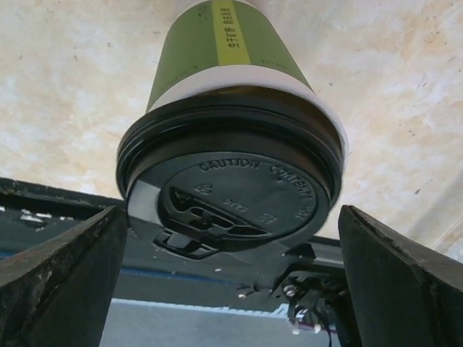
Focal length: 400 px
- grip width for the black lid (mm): 82
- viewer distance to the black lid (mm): 130
